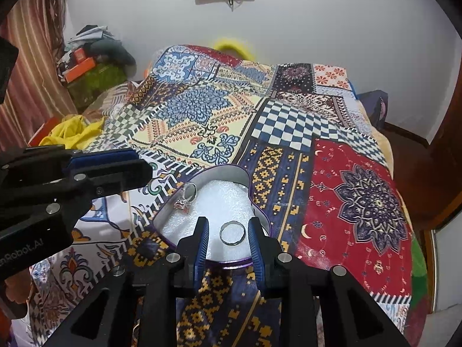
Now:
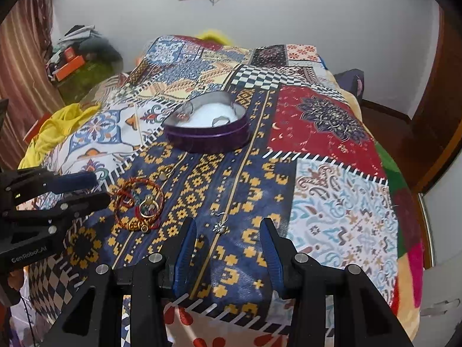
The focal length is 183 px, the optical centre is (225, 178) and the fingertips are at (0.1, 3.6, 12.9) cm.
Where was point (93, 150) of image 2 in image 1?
[76, 231]
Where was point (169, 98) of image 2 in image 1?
[169, 153]
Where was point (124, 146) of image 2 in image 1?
[111, 230]
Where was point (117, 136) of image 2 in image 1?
[103, 209]
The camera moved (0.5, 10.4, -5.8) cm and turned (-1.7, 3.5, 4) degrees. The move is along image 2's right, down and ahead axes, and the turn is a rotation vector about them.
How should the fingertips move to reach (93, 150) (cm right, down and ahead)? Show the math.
Same point in image 1: (76, 231)
Lens distortion: too large to triangulate
Depth ≈ 19.5 cm
Right of the camera ≈ -17.4 cm
Down from the camera ≈ -3.6 cm
Offset = (right, down, depth) - fingertips = (-17.4, -3.6, 19.5) - (0.1, 3.6, 12.9) = (-17.5, -7.2, 6.6) cm
Is that point where the fingertips would close? no
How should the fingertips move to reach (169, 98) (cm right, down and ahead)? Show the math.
Same point in image 1: (169, 153)
Lens distortion: too large to triangulate
Depth ≈ 28.8 cm
Right of the camera ≈ -9.7 cm
Down from the camera ≈ -13.8 cm
Offset = (right, down, depth) - fingertips = (-9.7, -13.8, 28.8) - (0.1, 3.6, 12.9) = (-9.8, -17.4, 15.9) cm
Is that point where the fingertips would close? no
